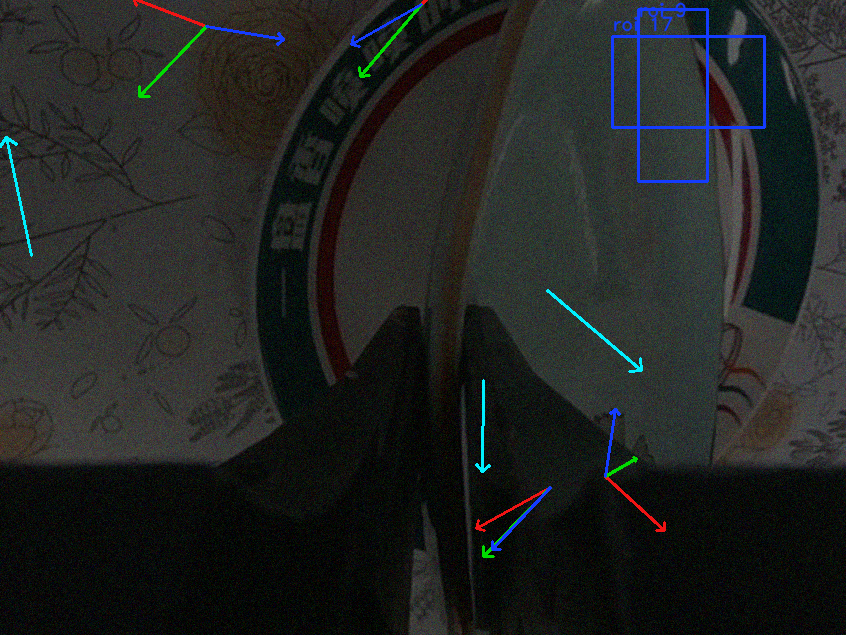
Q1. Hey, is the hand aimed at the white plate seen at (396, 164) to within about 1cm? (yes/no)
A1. no

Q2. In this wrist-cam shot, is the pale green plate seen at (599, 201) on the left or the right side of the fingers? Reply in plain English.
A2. Should be right.

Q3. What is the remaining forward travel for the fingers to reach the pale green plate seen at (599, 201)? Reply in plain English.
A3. It's 4.5cm.

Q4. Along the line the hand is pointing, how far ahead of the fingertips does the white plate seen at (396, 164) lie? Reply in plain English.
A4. 6.9cm or so.

